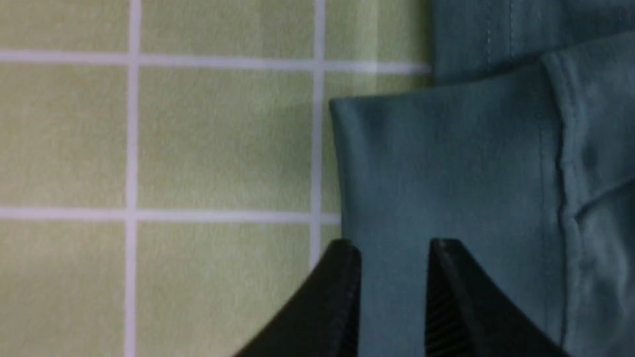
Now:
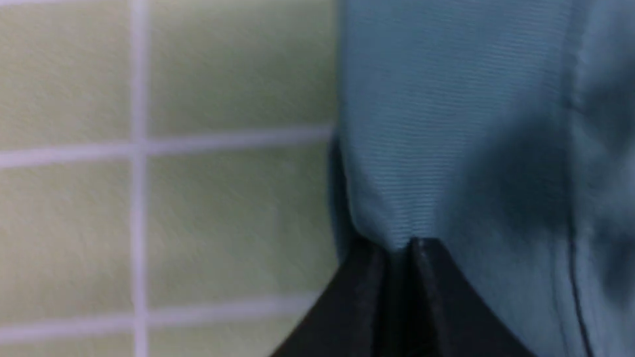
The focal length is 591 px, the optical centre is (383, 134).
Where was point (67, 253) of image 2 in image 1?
out of view
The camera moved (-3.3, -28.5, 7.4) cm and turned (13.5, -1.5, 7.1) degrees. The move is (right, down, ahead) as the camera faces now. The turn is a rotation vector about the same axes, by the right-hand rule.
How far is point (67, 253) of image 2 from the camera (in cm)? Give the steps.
In image 1: out of view, so can't triangulate
Depth ≈ 14.6 cm
